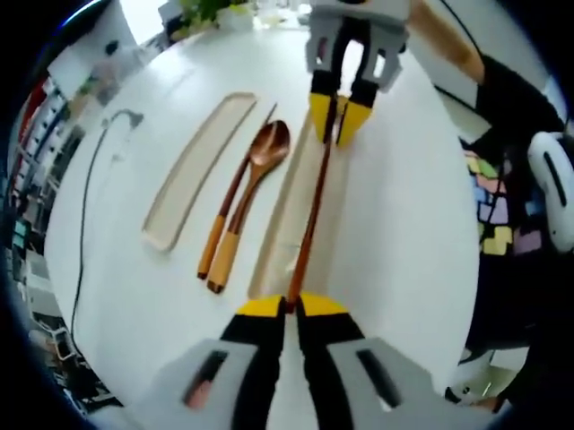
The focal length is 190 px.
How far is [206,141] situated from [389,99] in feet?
0.898

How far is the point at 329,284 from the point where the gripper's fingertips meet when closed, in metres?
0.038

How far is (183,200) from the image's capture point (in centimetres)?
18.1

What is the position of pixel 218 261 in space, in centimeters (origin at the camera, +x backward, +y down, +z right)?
(-15.2, 4.3, -6.5)

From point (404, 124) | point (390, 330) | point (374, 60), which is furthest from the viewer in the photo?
point (404, 124)

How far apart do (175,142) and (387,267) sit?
29.9 centimetres

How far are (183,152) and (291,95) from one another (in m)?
0.168

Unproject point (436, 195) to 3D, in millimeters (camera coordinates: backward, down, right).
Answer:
(-163, -18, 160)

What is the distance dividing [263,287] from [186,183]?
0.143m

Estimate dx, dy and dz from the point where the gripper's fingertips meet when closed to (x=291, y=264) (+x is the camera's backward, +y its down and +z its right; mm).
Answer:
(-25, -7, 1)

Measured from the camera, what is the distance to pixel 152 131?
24.0 cm

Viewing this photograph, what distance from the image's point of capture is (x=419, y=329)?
0.117 m

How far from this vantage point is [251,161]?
18.2 cm

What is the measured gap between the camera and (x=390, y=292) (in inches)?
5.31

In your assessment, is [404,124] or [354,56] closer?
[404,124]

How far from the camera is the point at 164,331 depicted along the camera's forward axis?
130 millimetres

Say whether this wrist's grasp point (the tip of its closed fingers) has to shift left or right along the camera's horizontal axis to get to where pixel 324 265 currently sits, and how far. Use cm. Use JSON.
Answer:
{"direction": "right", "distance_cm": 2.8}

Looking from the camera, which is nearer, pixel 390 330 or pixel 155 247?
pixel 390 330

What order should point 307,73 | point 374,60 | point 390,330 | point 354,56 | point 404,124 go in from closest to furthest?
1. point 374,60
2. point 390,330
3. point 404,124
4. point 307,73
5. point 354,56

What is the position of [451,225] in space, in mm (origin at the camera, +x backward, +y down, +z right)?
(-150, 15, 174)

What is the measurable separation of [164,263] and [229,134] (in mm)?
167

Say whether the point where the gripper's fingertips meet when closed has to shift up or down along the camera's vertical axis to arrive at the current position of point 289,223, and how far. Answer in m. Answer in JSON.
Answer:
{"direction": "up", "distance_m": 0.040}

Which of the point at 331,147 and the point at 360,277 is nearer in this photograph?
the point at 360,277

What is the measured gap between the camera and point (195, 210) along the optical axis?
175 mm

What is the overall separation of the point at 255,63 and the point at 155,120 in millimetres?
229

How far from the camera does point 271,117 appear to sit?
8.49 inches

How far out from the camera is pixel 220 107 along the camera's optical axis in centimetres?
23.4
